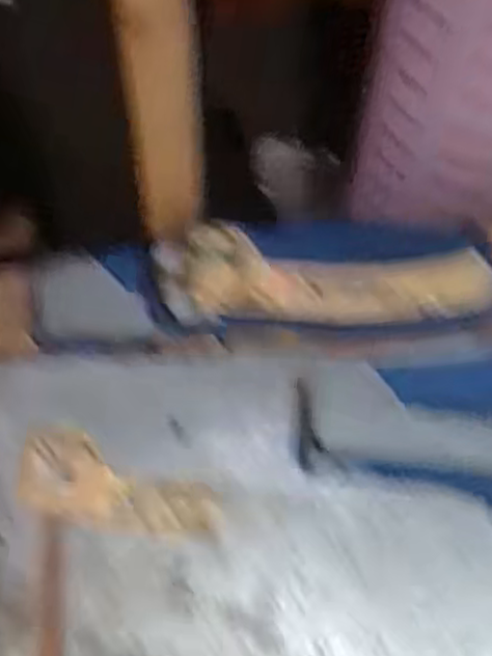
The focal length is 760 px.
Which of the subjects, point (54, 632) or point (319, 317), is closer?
point (54, 632)

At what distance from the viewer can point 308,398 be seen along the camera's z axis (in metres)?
0.493

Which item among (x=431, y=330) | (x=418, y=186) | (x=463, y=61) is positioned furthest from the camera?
(x=418, y=186)

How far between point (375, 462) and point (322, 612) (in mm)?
99

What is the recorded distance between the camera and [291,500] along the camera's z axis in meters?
0.470

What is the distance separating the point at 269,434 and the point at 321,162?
2.820ft

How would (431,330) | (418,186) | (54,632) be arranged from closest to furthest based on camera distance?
(54,632), (431,330), (418,186)

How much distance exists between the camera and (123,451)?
484 millimetres

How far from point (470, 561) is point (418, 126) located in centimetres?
51.9

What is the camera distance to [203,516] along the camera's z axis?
1.522 ft

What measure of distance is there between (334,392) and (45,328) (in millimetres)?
205

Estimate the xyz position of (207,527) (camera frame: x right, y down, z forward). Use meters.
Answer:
(-0.024, 0.124, 0.461)

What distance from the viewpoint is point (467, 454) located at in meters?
0.483

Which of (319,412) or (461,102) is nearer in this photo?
(319,412)

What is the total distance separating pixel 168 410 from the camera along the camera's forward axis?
49.8 centimetres

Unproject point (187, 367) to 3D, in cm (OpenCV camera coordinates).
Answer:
(-4.0, 2.7, 51.0)

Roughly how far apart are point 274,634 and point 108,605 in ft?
0.323

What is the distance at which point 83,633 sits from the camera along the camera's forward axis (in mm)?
420

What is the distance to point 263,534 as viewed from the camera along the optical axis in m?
0.459

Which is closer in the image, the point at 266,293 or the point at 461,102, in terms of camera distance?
the point at 266,293

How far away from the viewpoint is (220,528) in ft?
1.509

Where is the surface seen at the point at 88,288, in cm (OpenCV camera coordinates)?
(-11.0, -2.7, 53.1)

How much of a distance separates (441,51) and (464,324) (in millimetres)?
325
